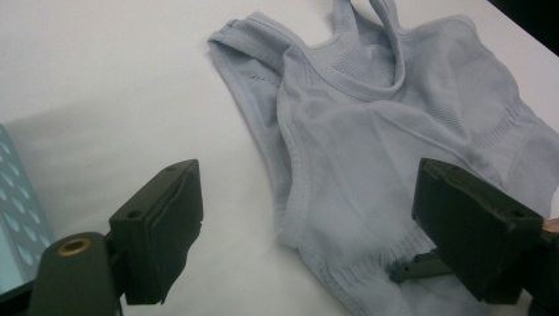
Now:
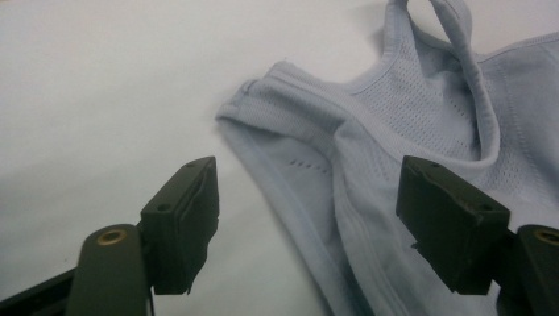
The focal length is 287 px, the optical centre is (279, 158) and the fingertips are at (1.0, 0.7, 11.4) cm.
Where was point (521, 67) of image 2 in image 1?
[425, 36]
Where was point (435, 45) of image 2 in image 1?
[374, 28]
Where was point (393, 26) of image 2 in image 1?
[340, 11]
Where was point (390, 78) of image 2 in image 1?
[337, 43]
